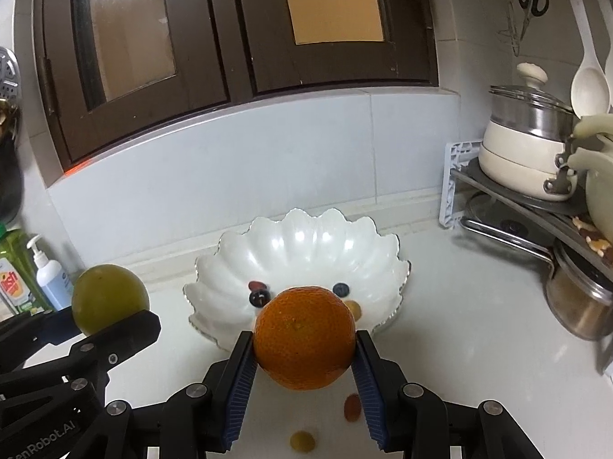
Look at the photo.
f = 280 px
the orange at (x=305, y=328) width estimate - 4.0 cm
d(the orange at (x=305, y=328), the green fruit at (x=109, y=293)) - 10.1 cm
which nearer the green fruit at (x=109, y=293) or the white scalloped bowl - the green fruit
